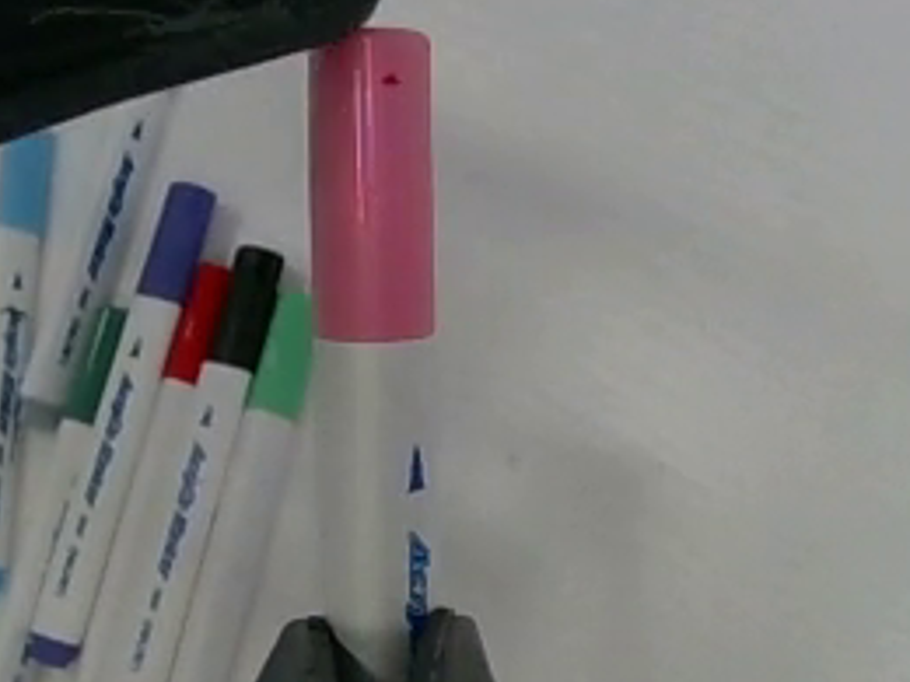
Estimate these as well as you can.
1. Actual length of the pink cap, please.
29 mm
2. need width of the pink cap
12 mm
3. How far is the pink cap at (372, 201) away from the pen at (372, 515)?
30 mm
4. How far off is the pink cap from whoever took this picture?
130 mm
